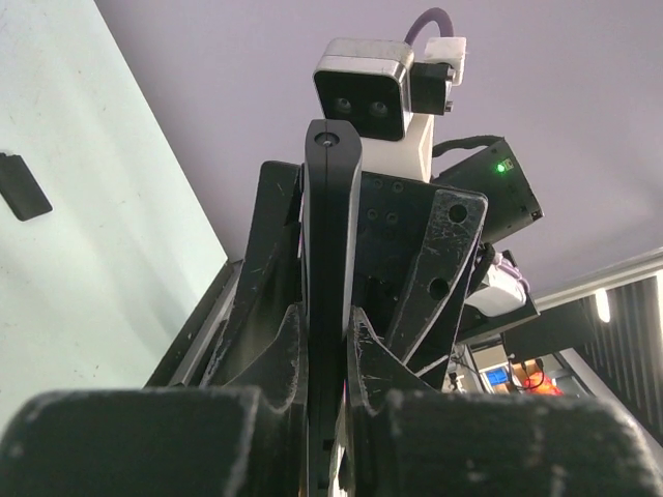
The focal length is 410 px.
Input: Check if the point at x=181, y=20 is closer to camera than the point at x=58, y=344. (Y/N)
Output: N
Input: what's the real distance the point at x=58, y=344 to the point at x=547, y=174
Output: around 768 mm
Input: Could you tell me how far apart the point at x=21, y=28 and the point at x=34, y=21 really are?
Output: around 32 mm
